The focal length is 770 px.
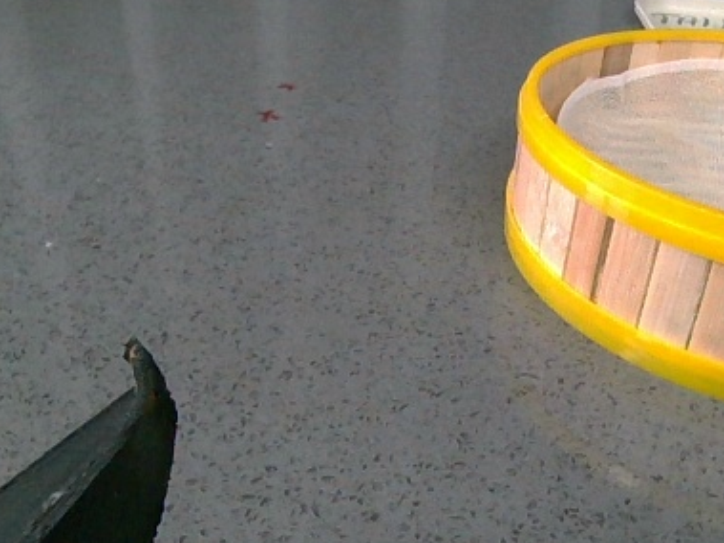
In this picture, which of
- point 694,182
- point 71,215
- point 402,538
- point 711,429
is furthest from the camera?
point 71,215

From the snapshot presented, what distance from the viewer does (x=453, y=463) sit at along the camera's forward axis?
231mm

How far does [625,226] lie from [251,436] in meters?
0.14

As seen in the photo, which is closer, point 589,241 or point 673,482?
point 673,482

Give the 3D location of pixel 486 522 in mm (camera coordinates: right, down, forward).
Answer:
(35, 70, 213)

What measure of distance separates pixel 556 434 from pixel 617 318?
2.08 inches

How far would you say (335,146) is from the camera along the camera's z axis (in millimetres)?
418

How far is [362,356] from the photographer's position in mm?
273

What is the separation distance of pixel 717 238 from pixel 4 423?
0.751 ft

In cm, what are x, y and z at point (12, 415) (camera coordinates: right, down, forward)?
(-11.0, 4.5, 25.0)

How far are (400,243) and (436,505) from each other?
0.463 feet

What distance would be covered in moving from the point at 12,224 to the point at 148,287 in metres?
0.09

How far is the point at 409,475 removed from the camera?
22.8 centimetres

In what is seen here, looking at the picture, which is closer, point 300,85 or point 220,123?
point 220,123

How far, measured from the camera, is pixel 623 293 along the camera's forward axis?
0.858 ft

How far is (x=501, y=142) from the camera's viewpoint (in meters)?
0.43

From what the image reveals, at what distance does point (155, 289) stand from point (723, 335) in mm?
209

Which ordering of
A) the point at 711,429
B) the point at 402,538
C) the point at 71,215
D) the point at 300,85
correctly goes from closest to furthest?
1. the point at 402,538
2. the point at 711,429
3. the point at 71,215
4. the point at 300,85

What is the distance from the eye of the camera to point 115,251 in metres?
0.33

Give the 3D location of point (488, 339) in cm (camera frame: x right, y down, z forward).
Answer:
(4.7, 2.5, 28.1)

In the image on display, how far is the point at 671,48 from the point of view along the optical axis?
0.38 metres

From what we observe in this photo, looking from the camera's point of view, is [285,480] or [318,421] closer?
[285,480]

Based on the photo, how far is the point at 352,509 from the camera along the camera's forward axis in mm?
218
